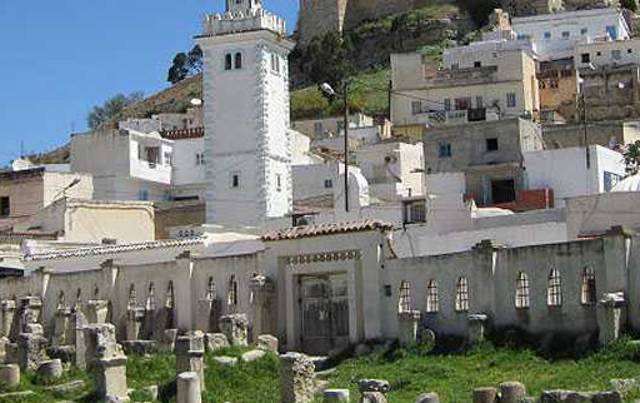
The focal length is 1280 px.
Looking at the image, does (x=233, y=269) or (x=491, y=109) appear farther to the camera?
(x=491, y=109)

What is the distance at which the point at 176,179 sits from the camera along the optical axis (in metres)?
67.3

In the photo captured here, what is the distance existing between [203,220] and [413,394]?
35921mm

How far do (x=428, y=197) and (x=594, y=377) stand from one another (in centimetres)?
2011

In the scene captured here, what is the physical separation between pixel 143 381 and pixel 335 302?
5674mm

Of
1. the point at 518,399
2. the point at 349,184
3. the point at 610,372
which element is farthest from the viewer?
the point at 349,184

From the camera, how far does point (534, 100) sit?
79.6 metres

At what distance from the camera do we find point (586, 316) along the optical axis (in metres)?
25.7

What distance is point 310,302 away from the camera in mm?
31147

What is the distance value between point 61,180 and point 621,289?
130ft

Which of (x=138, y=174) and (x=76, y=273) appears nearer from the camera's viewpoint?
(x=76, y=273)

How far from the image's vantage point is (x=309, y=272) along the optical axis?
3104cm

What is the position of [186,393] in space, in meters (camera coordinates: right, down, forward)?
(-2.32, 3.34, 22.43)

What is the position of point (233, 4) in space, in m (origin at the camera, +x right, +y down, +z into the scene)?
(-3.94, -8.93, 58.02)

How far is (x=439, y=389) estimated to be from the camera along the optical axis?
904 inches

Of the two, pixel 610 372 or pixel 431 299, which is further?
pixel 431 299

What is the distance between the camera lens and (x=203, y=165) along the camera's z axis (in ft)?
221

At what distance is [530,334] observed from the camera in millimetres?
26486

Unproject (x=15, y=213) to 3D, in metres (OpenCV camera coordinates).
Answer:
(-14.20, 0.55, 60.03)

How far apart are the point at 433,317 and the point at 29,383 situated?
29.2 feet

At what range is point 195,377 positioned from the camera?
22656mm

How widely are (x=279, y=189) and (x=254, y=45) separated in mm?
6480

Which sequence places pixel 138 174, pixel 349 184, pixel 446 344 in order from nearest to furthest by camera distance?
1. pixel 446 344
2. pixel 349 184
3. pixel 138 174
